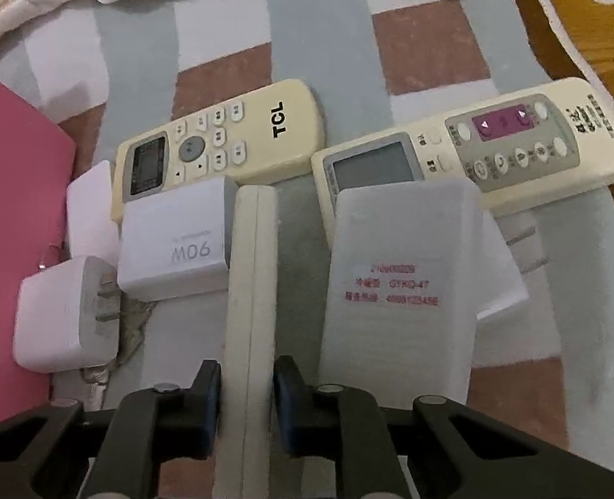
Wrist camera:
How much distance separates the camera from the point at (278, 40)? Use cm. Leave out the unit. 26.5
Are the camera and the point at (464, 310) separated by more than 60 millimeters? Yes
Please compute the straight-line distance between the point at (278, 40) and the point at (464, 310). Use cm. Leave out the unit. 20.4
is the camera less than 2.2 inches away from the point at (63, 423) No
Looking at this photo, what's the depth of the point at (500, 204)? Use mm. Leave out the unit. 173
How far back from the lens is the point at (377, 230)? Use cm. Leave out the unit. 15.9
